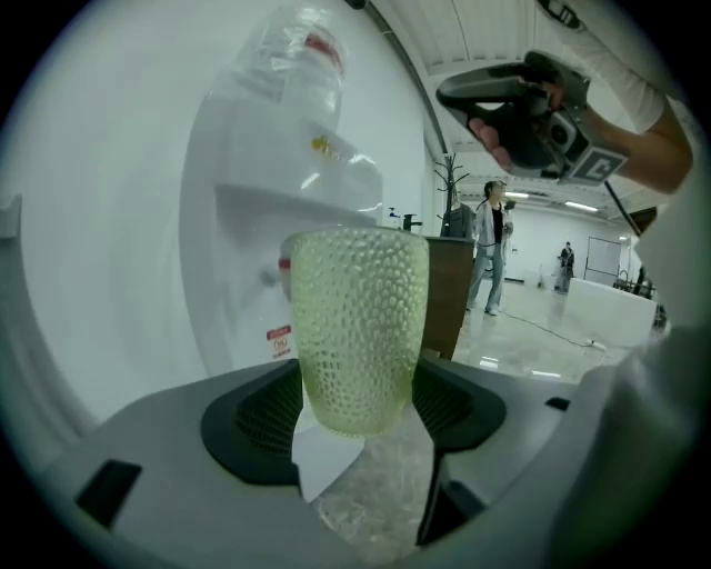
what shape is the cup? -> round, tapering towards the bottom
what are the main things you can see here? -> a cup, a water dispenser, a coat rack, people, grippers
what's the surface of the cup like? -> bumpy, with a pebbled texture
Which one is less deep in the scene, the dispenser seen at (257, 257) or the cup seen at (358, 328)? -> The cup
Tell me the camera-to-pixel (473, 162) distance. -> ~109.3 inches
